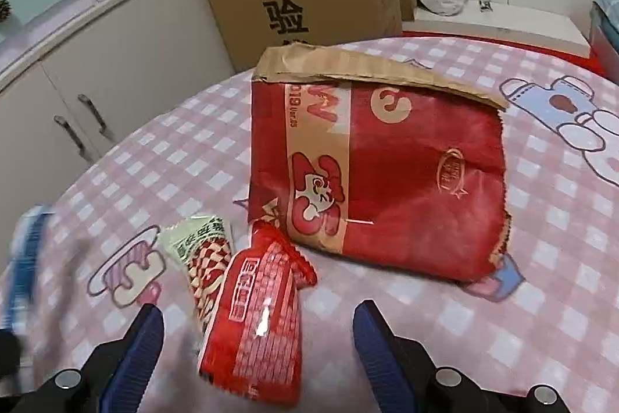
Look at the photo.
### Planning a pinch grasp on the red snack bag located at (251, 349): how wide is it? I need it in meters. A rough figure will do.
0.03 m

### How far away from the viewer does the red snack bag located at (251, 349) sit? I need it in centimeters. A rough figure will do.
12 cm

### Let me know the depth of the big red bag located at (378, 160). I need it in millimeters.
132 mm

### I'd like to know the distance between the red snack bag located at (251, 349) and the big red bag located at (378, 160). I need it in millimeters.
84 mm

